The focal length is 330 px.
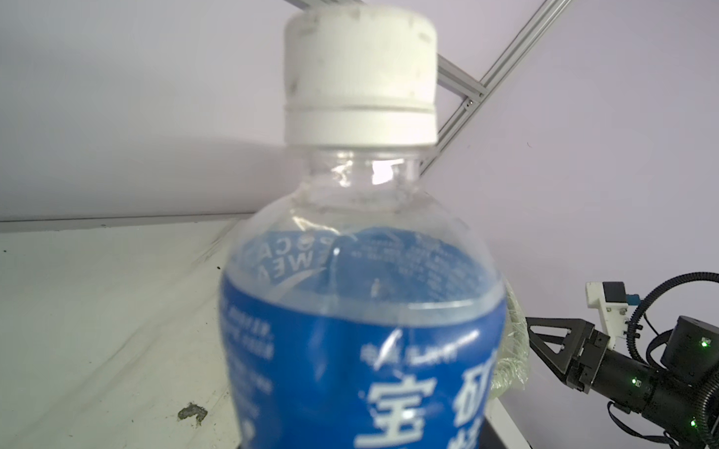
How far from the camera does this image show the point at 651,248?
1.956 ft

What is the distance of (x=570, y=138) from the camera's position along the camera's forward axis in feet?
2.210

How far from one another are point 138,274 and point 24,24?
28.0 centimetres

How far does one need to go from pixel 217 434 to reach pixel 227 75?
1.364 feet

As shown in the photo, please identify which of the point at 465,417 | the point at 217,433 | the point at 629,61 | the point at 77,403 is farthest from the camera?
the point at 629,61

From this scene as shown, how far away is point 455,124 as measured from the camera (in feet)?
2.659

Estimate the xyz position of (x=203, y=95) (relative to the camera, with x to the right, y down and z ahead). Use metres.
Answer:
(-0.201, -0.157, 0.441)

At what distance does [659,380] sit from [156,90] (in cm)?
67.9

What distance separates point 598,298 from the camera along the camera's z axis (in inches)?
17.83

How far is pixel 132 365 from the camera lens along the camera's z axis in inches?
15.64

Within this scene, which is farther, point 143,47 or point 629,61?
point 629,61

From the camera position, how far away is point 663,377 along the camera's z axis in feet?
1.227

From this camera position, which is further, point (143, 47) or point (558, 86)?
point (558, 86)

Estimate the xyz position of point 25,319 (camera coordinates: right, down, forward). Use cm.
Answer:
(-35.9, 9.7, 37.1)

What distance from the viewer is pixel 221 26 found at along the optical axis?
1.271ft

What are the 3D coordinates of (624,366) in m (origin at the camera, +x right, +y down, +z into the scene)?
(0.329, 0.164, 0.394)

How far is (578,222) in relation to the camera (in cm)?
67.3

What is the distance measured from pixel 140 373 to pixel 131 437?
0.209 feet

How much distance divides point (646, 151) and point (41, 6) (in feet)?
2.825

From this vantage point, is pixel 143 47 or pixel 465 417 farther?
pixel 143 47

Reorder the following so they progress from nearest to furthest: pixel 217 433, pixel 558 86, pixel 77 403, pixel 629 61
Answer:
pixel 77 403
pixel 217 433
pixel 629 61
pixel 558 86

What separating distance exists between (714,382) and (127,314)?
2.213ft

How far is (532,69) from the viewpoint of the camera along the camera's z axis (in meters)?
0.710
